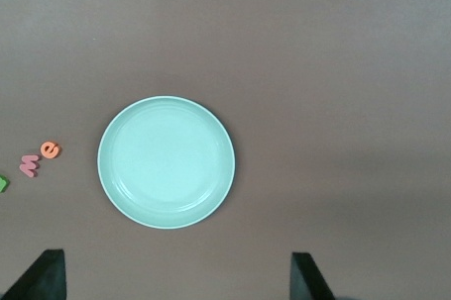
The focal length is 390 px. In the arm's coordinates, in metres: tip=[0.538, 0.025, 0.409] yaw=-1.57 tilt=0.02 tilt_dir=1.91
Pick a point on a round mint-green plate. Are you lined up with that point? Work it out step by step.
Round mint-green plate: pixel (166, 161)
Where the gripper would land: (202, 128)
Error right in the image ~ -0.056 m
Error up in the image ~ -0.051 m
Image right, in the arm's axes = (cos(yaw), sin(yaw)) = (cos(-1.57), sin(-1.57)) = (0.001, -1.000)
Image up, in the arm's axes = (-sin(yaw), cos(yaw)) = (1.000, 0.001)
Move = error right * image right + error up * image up = -0.056 * (0.001, -1.000) + (-0.051) * (1.000, 0.001) = (-0.051, 0.056) m
New position = tip + move = (0.538, 0.025) + (-0.051, 0.056) = (0.487, 0.081) m
Length of the move = sqrt((-0.051)**2 + 0.056**2) = 0.076 m
Lined up (within 0.02 m)? 0.076 >= 0.02, so no
